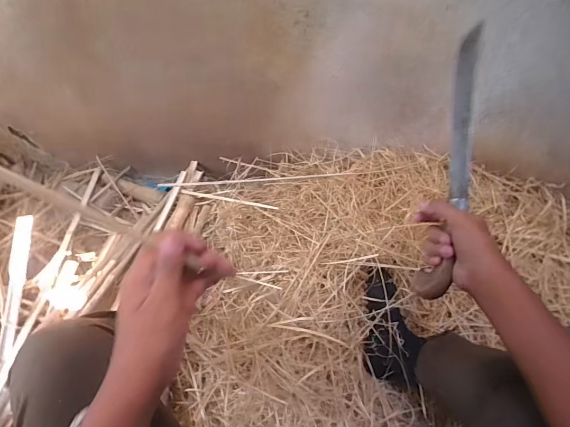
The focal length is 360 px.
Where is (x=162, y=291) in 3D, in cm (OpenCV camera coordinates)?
(-10.5, 6.7, 31.1)

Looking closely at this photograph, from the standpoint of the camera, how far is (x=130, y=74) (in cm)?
95.9

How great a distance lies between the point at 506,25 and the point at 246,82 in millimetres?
587

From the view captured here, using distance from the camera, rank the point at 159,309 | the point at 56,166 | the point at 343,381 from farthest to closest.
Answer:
the point at 56,166 → the point at 343,381 → the point at 159,309

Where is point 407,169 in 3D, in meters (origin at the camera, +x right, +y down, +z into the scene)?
(0.322, -0.115, 0.958)

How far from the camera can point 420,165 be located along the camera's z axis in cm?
95.0

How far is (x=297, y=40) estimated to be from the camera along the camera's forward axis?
2.710 ft

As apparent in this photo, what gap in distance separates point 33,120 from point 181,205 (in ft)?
1.79

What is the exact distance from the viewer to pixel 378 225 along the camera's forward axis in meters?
0.89

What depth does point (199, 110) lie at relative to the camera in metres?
1.03

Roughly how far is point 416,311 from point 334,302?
8.58 inches

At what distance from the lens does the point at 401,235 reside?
2.852ft

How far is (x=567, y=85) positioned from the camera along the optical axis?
0.76 meters

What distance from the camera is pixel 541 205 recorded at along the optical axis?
3.067 feet

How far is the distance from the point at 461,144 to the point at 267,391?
580 mm

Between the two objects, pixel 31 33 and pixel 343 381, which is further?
pixel 31 33

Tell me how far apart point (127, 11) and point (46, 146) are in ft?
1.99

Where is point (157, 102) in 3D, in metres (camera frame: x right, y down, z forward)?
(-0.357, -0.312, 1.021)

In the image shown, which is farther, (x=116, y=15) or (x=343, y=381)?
(x=116, y=15)

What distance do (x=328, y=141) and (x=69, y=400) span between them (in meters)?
0.83

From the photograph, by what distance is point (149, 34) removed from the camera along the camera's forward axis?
87.6 cm

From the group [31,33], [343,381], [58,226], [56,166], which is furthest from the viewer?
[56,166]

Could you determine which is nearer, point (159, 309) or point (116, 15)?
point (159, 309)
